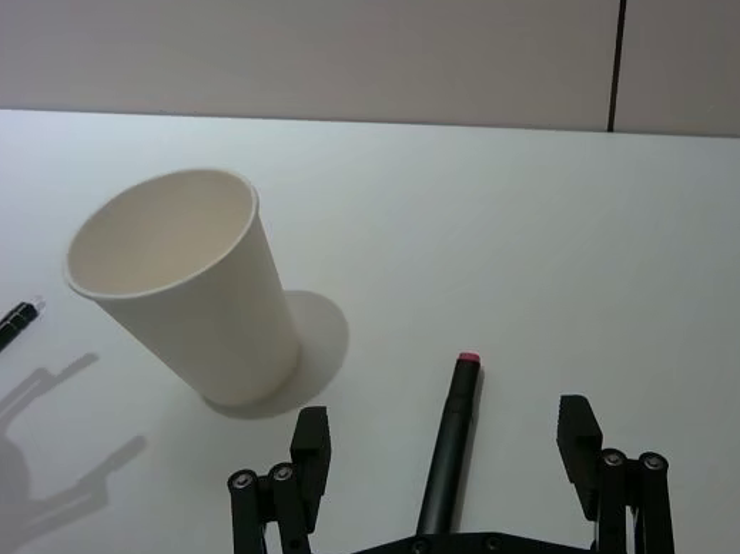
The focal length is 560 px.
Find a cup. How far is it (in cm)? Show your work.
Position in the image: (171, 257)
Opposite edges: (114, 197), (298, 348)
Size in the image = √((298 − 114)² + (348 − 197)²) = 238 px
Actual size ≈ 12.6 cm
Distance from the camera = focal length × actual size / size in the image = 560 × 12.6 / 238 = 29.6 cm
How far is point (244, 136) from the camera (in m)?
0.519
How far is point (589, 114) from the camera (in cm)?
45.0
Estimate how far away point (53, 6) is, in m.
0.489
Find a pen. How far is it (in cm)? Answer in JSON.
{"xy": [23, 314], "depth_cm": 38.7}
